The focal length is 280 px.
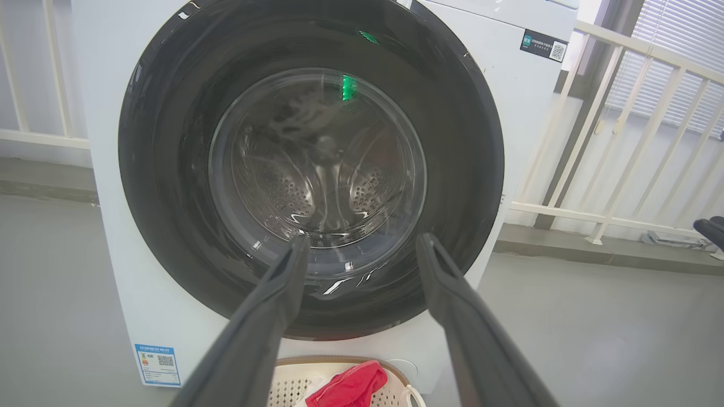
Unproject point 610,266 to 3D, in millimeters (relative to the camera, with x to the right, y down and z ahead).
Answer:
(1293, 364, 1394)

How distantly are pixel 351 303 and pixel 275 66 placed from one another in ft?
1.102

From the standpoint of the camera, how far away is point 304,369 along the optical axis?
48.3cm

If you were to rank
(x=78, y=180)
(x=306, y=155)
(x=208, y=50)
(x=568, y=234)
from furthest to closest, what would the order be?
(x=568, y=234)
(x=78, y=180)
(x=306, y=155)
(x=208, y=50)

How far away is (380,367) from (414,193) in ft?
1.004

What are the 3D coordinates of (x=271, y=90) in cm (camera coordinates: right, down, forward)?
(-11.0, -13.1, 34.0)

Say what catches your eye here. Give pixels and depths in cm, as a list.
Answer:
- cream basket (288,384): 47.8 cm
- washing machine (521,102): 37.4 cm
- steel drum (316,187): 42.8 cm
- white railing (640,141): 128.8 cm
- blue label (158,361): 47.4 cm

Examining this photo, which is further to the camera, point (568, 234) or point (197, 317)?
point (568, 234)

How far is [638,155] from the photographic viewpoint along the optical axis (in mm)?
1307

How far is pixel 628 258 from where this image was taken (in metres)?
1.371

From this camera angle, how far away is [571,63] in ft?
3.914

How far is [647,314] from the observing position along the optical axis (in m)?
1.032

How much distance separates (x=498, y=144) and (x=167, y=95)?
1.270 ft

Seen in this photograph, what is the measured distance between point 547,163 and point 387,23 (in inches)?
57.43

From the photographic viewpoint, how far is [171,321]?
0.444 meters

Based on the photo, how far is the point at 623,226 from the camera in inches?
59.75

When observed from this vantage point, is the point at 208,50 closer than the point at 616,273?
Yes

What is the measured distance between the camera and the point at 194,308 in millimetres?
439
